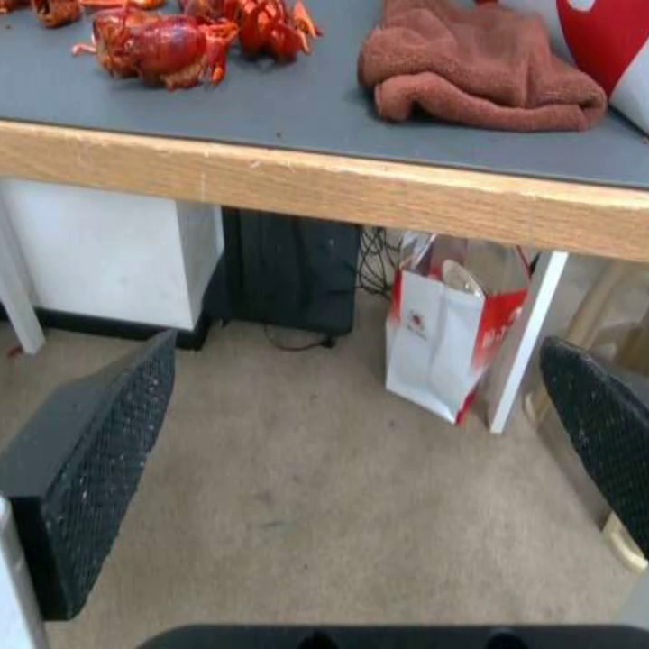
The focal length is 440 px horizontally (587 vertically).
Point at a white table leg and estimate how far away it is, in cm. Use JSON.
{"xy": [521, 341], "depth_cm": 102.2}
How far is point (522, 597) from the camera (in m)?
0.900
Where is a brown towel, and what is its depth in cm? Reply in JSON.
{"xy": [479, 66], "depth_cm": 25.1}
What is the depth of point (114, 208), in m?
1.092
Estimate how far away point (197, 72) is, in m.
0.269
